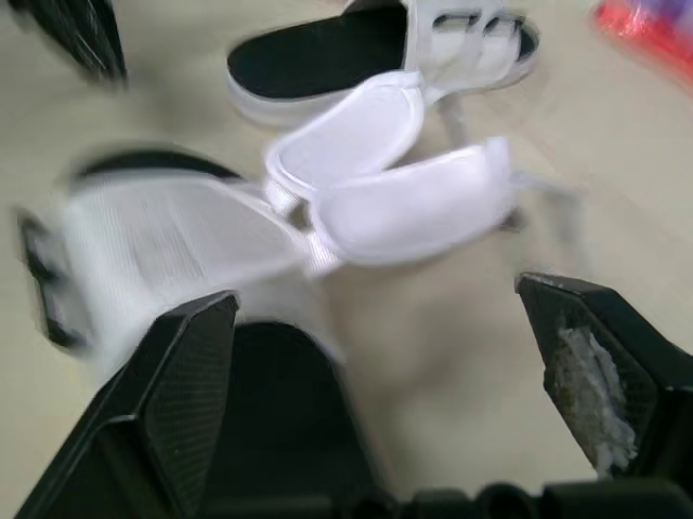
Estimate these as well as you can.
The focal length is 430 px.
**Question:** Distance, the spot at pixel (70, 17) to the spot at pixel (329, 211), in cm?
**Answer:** Around 14.5 centimeters.

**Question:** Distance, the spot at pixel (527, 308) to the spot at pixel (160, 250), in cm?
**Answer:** Around 10.2 centimeters.

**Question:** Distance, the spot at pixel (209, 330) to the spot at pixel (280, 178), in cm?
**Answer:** Around 11.0 centimeters.

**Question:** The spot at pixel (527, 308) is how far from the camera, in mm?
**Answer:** Around 99 millimeters.

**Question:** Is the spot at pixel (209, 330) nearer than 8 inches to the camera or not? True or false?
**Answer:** True.

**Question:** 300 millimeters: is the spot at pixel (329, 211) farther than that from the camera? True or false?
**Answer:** False.

